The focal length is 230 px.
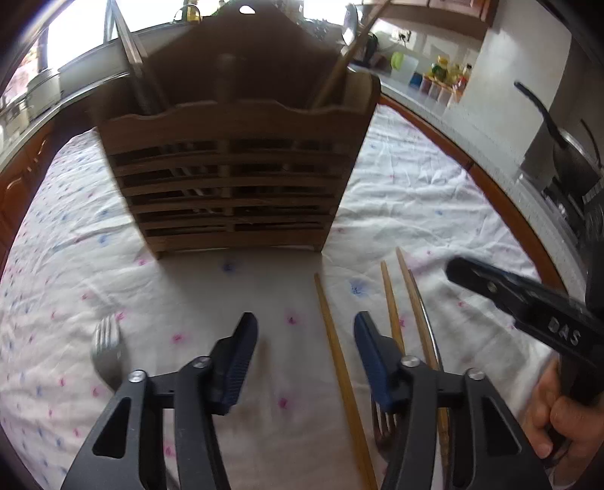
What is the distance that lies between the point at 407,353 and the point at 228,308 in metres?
0.13

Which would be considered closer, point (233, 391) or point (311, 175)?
point (233, 391)

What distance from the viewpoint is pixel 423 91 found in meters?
0.75

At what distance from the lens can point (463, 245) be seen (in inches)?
9.03

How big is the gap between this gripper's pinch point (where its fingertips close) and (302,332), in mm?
23

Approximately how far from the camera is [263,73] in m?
0.11

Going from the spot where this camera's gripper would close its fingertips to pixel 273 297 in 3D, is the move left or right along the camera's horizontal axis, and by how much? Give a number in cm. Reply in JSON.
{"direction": "left", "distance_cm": 2.2}

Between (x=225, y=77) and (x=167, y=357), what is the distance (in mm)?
159

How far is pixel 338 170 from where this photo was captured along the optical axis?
12.7cm

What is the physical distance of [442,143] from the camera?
45.4 cm

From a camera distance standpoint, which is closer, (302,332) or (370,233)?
(302,332)

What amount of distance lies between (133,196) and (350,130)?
0.432 feet

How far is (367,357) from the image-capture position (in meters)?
0.10

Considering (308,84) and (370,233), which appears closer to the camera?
(308,84)

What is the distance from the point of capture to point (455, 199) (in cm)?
28.5

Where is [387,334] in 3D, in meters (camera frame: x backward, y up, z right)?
(-0.156, -0.056, 0.060)

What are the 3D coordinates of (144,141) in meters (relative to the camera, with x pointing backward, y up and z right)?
(-0.084, 0.058, -0.080)

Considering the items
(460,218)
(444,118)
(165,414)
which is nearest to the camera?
(165,414)

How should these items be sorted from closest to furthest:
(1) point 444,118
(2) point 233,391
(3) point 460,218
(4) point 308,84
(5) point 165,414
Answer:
(2) point 233,391, (5) point 165,414, (4) point 308,84, (3) point 460,218, (1) point 444,118

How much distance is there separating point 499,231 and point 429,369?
332 mm

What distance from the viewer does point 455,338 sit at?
16.0 cm

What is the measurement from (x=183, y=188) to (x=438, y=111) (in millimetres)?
726

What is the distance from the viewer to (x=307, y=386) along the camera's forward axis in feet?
0.42

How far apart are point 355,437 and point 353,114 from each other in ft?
0.60

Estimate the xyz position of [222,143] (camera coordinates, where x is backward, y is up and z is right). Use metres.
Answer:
(-0.099, 0.056, -0.041)

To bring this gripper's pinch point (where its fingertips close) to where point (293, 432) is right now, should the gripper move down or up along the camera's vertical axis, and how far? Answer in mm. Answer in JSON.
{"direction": "down", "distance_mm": 68}

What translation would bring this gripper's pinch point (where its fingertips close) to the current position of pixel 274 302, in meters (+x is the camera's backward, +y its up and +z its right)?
(-0.026, 0.004, -0.021)
